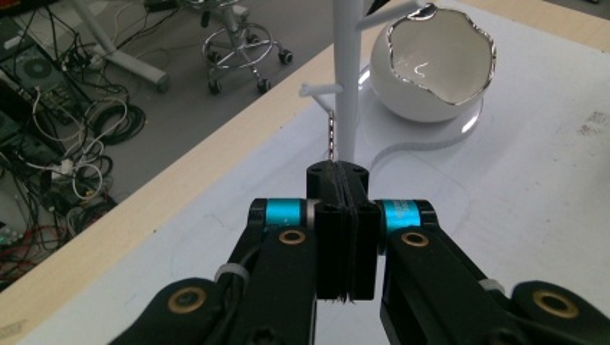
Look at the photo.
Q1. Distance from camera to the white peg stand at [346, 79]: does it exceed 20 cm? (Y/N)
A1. Y

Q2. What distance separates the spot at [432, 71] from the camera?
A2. 39 cm

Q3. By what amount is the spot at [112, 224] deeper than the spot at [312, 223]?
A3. 29 cm

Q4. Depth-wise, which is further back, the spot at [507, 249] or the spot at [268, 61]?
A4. the spot at [268, 61]

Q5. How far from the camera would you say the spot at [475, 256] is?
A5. 31 cm

